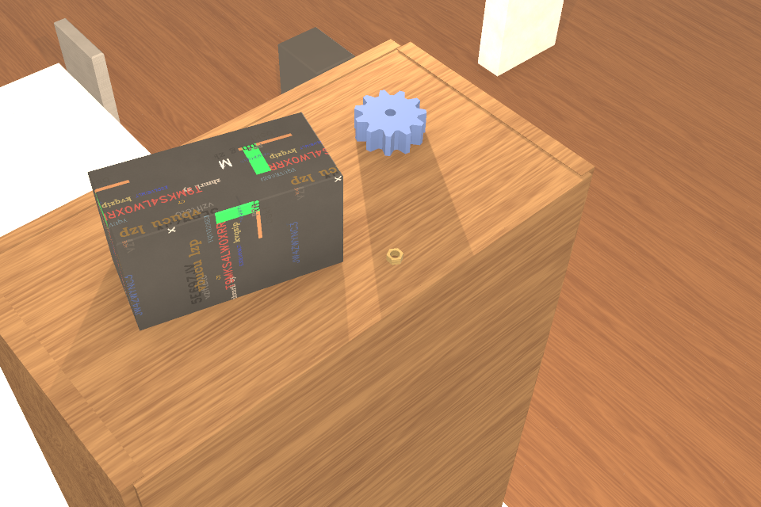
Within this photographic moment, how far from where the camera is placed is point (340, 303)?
57.2 cm

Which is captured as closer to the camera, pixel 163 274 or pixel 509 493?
pixel 163 274

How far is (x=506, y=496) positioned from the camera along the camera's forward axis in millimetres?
2119

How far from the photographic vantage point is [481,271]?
2.049 ft

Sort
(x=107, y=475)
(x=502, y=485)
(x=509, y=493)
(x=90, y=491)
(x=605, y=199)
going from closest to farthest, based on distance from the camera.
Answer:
(x=107, y=475) → (x=90, y=491) → (x=502, y=485) → (x=509, y=493) → (x=605, y=199)

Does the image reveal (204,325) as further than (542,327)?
No

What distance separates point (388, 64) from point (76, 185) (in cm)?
88.1

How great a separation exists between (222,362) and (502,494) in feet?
1.839

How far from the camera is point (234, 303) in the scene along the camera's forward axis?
0.570m

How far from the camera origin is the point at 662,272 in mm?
2585

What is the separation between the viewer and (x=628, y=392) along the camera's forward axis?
7.600ft

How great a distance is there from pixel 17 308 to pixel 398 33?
2.882 meters

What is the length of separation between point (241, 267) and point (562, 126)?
8.421 ft

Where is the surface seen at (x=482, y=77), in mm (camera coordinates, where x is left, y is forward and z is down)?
(-348, 3154, -603)

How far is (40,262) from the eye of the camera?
23.12 inches

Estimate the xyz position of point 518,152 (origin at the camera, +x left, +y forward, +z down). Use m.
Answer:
(-0.100, 0.669, -0.073)

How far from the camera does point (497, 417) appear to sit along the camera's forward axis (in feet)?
2.747
